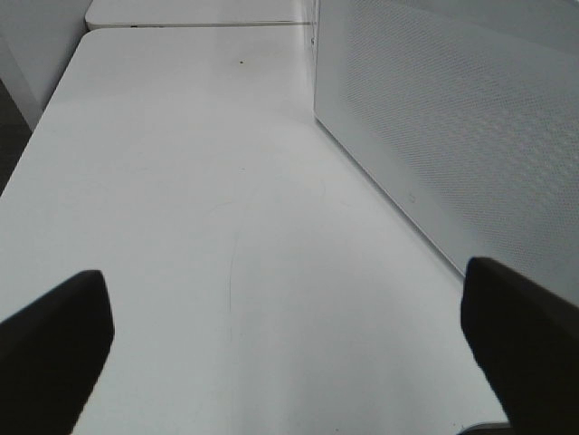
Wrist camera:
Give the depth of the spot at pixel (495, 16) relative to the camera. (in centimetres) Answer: About 27.5 cm
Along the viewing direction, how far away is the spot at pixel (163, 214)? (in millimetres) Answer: About 454 mm
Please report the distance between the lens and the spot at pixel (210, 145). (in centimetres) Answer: About 52.1 cm
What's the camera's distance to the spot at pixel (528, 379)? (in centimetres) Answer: About 9.4 cm
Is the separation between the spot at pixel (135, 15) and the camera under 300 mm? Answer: No
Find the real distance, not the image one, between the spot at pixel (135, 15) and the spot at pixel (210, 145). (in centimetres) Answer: About 33.8 cm
